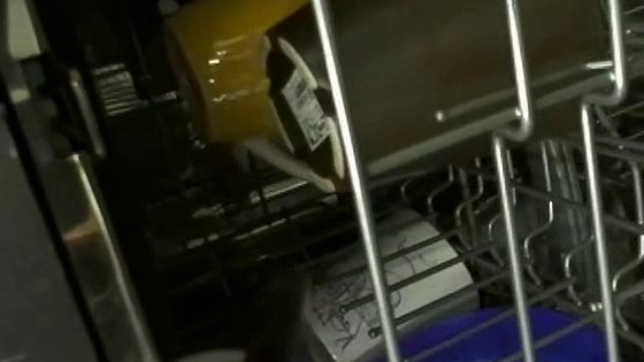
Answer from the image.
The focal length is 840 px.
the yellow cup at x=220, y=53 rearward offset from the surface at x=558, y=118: 121mm
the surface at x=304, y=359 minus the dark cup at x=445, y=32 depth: -159mm
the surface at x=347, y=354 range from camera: 454mm
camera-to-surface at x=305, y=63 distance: 287mm
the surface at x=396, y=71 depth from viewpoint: 281mm
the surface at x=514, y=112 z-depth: 260mm
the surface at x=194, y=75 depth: 398mm
